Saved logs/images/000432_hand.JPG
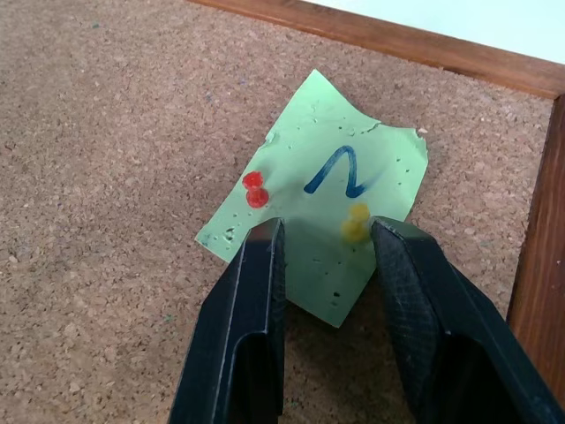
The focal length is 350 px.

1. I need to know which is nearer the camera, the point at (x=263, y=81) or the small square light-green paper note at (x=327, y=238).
The small square light-green paper note at (x=327, y=238).
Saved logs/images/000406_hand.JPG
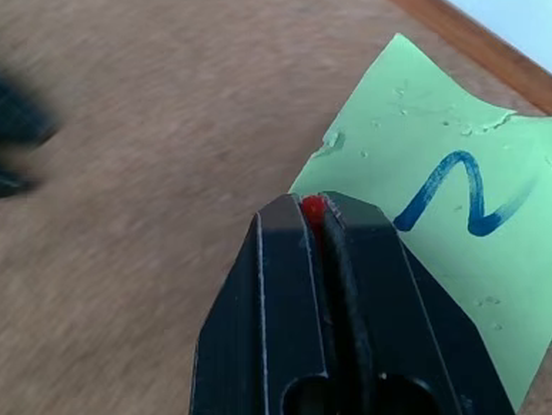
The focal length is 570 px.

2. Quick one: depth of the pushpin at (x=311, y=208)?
9.1 cm.
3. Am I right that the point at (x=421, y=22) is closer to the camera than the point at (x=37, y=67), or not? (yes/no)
No.
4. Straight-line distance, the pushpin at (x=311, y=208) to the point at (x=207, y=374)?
3.6 cm.
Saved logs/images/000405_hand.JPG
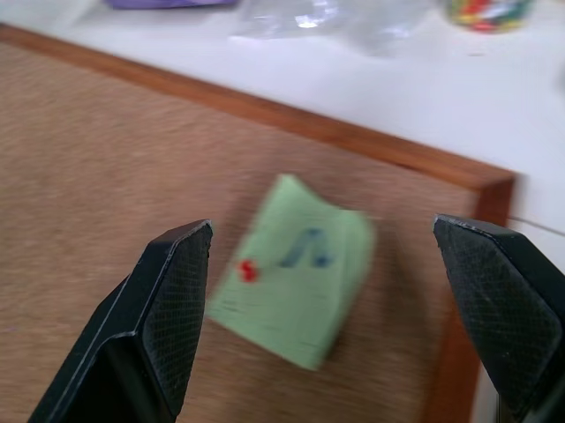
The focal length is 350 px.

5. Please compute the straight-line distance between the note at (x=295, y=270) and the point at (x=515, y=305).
9.1 cm.
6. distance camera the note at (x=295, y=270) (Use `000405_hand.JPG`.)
14.9 cm.
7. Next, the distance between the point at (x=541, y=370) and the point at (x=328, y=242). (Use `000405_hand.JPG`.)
9.9 cm.
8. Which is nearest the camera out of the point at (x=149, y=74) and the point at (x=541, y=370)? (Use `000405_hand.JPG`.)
The point at (x=541, y=370).
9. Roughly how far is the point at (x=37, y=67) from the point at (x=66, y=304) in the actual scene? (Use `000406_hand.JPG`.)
10.1 cm.
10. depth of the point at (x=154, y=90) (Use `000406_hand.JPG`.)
21.6 cm.
